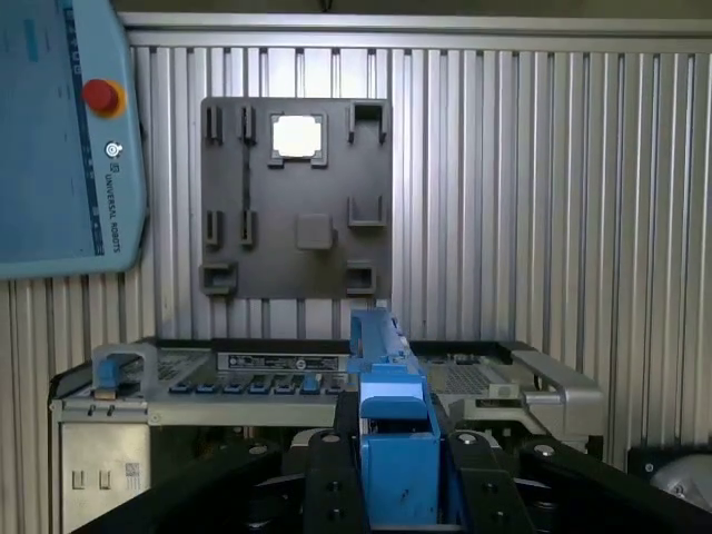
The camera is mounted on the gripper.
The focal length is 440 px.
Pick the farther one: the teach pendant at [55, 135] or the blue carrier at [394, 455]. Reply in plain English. Out of the teach pendant at [55, 135] and the blue carrier at [394, 455], the one further from the camera is the teach pendant.
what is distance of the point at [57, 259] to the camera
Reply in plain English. The camera sees the point at [57, 259] at a depth of 447 mm.
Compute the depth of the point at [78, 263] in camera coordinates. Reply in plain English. In this image, the depth of the point at [78, 263] is roughly 447 mm.
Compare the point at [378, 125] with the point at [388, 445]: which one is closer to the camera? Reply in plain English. For the point at [378, 125] versus the point at [388, 445], closer to the camera is the point at [388, 445].
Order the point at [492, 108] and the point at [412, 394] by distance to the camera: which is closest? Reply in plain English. In this photo, of the point at [492, 108] and the point at [412, 394], the one closer to the camera is the point at [412, 394].
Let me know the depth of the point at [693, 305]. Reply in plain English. The range from the camera to the point at [693, 305] is 494 mm.
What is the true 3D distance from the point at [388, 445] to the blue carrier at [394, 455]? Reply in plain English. Measured point to point, the point at [388, 445] and the blue carrier at [394, 455] are 3 mm apart.
